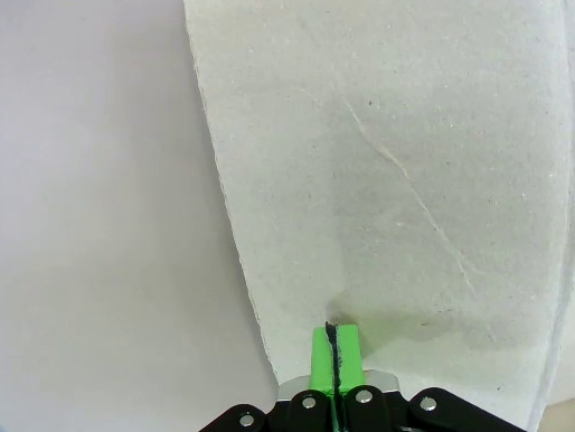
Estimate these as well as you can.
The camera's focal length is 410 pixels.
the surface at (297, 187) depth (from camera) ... 135 millimetres
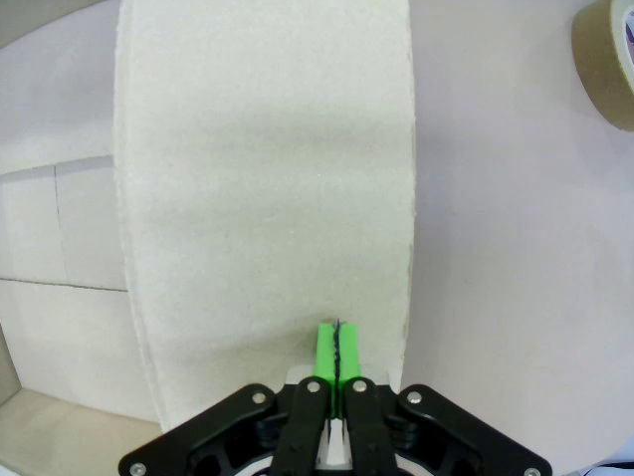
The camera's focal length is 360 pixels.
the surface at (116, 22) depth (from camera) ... 190 millimetres
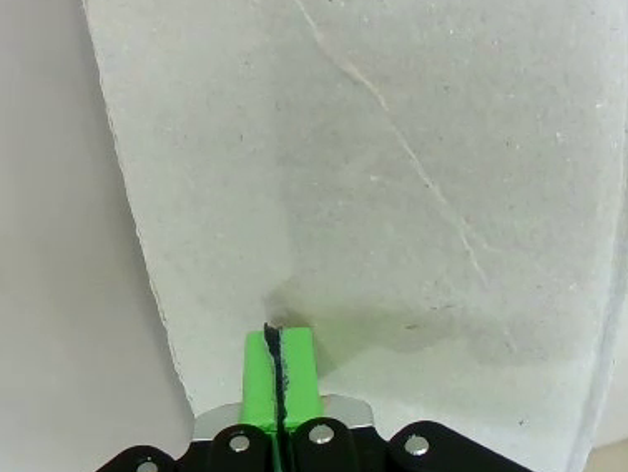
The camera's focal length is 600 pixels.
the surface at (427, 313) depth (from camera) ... 147 millimetres
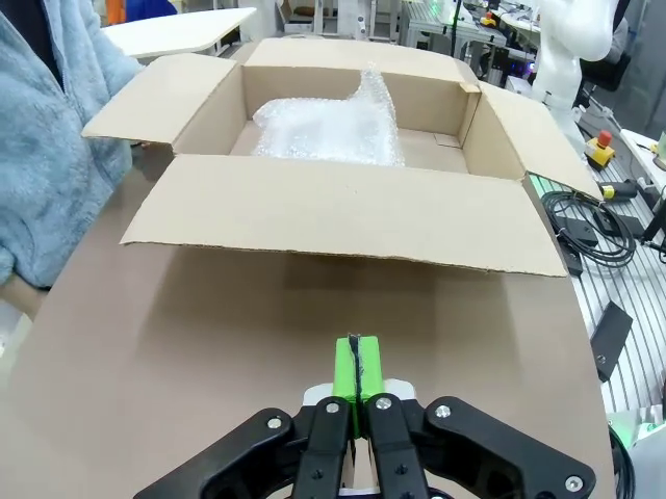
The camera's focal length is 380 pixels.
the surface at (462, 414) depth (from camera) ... 95 millimetres
